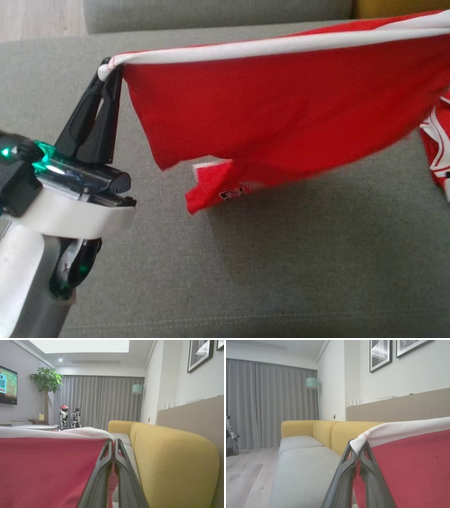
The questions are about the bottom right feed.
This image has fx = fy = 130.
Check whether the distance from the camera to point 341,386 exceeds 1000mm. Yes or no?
yes

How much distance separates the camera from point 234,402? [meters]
It's roughly 3.246m from the lens.

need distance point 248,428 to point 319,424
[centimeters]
It comes to 205.7cm.

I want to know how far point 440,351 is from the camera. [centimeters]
Roughly 90.9cm from the viewpoint.

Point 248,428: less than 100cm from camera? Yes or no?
no

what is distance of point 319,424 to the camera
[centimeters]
Close to 234.1cm.

